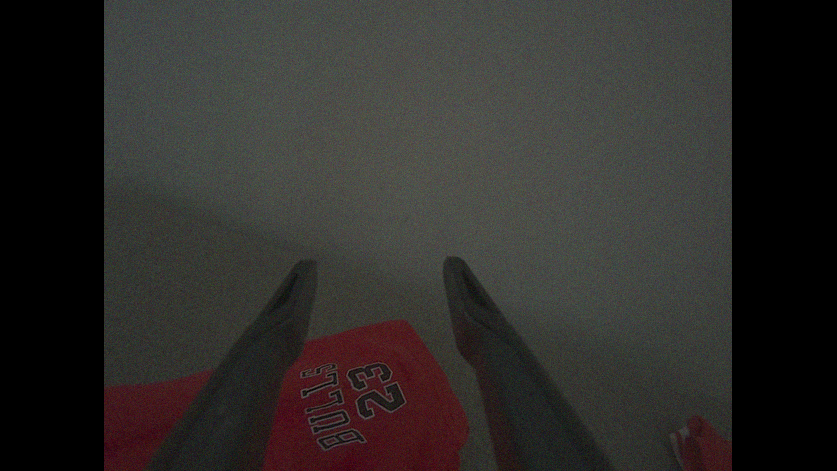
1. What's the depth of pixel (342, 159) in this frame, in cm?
41.8 cm.
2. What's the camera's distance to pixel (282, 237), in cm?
50.5 cm.
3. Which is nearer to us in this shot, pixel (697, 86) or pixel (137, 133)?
Pixel (697, 86).
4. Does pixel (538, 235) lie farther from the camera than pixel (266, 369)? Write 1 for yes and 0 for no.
1
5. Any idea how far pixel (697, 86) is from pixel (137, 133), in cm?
72.2 cm.
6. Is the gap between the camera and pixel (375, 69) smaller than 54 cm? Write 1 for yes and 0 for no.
1
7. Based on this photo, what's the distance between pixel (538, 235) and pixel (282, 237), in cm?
37.5 cm.
